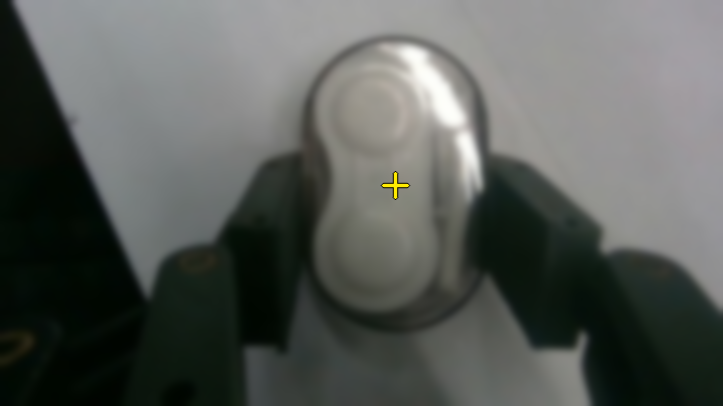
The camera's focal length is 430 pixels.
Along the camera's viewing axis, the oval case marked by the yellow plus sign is 3 inches out.
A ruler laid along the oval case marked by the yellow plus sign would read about 2 inches.
